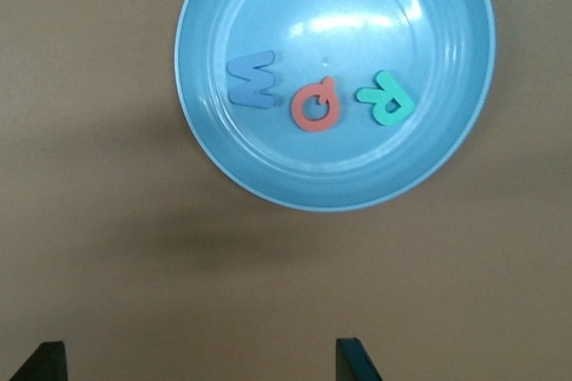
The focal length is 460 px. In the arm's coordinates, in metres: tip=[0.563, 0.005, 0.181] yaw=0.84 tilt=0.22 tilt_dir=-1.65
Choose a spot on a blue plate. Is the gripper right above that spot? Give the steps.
Blue plate: at (336, 40)
Where the gripper would land: (258, 198)
Offset right in the picture ≈ 0.051 m
Offset up in the picture ≈ 0.112 m
Picture right, in the arm's axes = (cos(yaw), sin(yaw)) = (cos(0.84), sin(0.84)) = (0.667, 0.745)
Picture up, in the arm's axes = (-sin(yaw), cos(yaw)) = (-0.745, 0.667)
Move = offset right × picture right + offset up × picture up = 0.051 × (0.667, 0.745) + 0.112 × (-0.745, 0.667) = (-0.049, 0.113) m
New position = tip + move = (0.563, 0.005) + (-0.049, 0.113) = (0.514, 0.118) m
Length of the move = √((-0.049)² + 0.113²) = 0.123 m
Lined up (within 0.02 m)? 0.123 ≥ 0.02, so no
